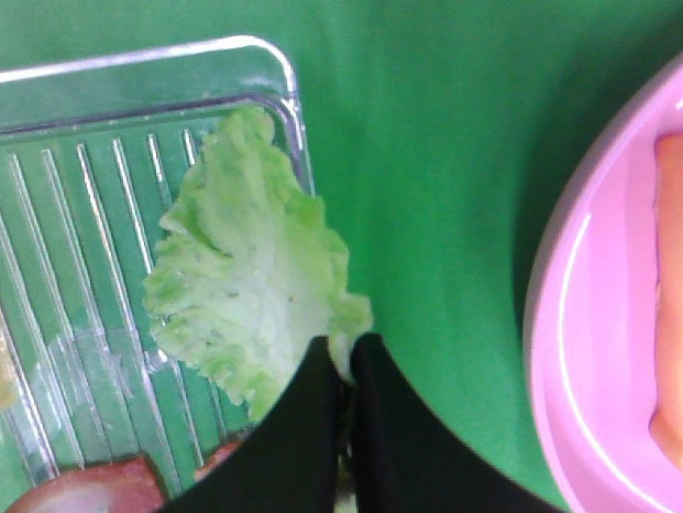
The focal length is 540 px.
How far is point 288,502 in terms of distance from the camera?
0.206 ft

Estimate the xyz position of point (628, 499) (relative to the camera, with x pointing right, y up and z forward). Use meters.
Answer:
(0.099, -0.083, 0.193)

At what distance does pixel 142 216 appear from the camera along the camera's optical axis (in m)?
0.17

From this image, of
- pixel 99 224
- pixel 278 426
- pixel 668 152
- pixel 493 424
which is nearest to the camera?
pixel 278 426

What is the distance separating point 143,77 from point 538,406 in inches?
5.90

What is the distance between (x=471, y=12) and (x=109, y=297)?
146 millimetres

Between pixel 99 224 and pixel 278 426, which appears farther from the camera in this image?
pixel 99 224

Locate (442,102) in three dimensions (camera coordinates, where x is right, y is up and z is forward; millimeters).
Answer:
(31, 47, 163)

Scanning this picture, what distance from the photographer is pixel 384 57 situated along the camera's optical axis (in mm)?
159

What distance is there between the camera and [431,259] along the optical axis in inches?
7.09

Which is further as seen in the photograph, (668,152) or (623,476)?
(623,476)

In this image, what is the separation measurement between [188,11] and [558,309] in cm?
14.1

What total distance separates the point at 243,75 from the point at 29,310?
0.11 meters

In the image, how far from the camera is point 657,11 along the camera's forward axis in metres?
0.15

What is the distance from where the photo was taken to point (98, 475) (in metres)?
0.21

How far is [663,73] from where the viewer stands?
0.446 feet

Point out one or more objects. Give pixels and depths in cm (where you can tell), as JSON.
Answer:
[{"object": "tray", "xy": [300, 139], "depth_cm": 16.6}, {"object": "lettuce", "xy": [244, 288]}]

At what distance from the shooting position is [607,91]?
16.2 centimetres
